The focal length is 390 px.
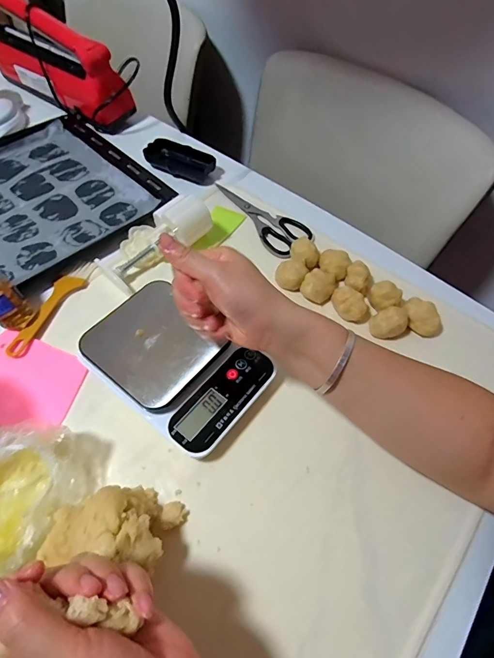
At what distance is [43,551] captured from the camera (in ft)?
1.000

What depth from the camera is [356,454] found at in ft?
1.224

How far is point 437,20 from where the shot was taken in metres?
0.607

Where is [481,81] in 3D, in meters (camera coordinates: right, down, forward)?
(0.367, -0.389, 0.607)

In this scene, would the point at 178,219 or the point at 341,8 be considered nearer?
the point at 178,219

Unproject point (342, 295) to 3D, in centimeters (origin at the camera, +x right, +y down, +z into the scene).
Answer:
(11.2, -3.9, 45.2)

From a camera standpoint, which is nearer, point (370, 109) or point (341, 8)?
point (370, 109)

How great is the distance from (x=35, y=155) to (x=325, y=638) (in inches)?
28.43

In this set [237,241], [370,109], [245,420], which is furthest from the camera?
[370,109]

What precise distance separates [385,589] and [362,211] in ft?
2.104

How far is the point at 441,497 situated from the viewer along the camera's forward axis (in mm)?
351

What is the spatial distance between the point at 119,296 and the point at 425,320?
14.24 inches

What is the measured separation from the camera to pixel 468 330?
1.521ft

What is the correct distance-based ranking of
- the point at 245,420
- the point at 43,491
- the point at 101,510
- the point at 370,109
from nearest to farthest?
the point at 101,510, the point at 43,491, the point at 245,420, the point at 370,109

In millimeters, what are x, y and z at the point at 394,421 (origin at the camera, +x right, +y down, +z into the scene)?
(123, 77, 324)

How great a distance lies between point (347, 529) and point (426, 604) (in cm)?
7.8

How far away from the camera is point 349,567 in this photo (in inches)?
12.87

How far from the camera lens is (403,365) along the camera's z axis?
1.092ft

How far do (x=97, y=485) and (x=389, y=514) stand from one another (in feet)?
0.877

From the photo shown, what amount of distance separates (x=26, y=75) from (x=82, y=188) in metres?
0.297

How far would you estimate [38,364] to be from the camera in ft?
1.368

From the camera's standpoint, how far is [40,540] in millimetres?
314
